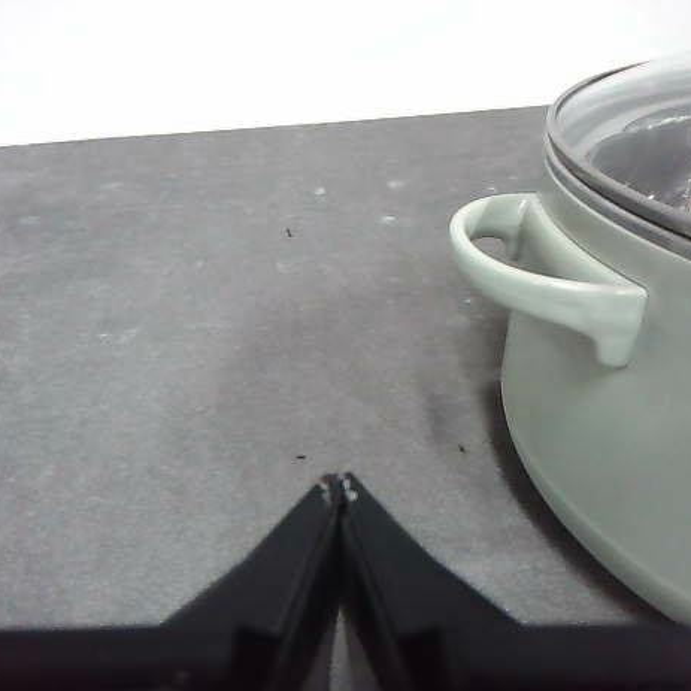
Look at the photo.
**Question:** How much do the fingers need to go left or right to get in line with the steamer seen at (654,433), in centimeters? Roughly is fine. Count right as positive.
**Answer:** +9

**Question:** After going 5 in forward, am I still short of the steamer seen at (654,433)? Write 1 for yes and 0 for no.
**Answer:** 0

